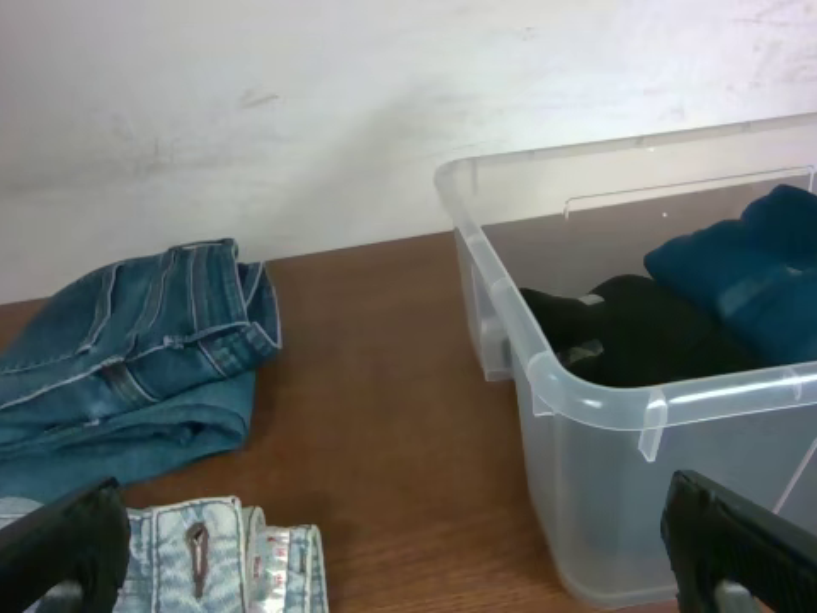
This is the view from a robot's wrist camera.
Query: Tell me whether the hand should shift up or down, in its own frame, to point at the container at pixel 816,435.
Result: In the gripper frame, the vertical direction toward the container at pixel 816,435 is down.
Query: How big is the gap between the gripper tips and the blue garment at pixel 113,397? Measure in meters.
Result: The gap is 0.304 meters.
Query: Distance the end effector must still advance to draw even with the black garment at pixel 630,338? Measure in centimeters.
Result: Estimated 20.2 centimeters.
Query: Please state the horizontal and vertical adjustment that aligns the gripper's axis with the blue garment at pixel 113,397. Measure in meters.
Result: To center the blue garment at pixel 113,397 on the tool axis, the gripper moves 0.178 meters to the left and 0.128 meters down.
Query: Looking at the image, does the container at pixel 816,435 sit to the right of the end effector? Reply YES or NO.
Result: YES
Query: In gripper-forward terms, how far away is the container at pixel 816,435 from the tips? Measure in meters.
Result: It's 0.080 meters.
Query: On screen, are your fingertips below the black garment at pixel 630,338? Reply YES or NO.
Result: YES.
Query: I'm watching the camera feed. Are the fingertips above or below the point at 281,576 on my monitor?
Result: The fingertips appear above the point at 281,576 in the image.
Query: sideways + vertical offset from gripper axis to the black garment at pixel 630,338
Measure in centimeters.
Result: Shift 13.1 centimeters to the right and 8.0 centimeters down.
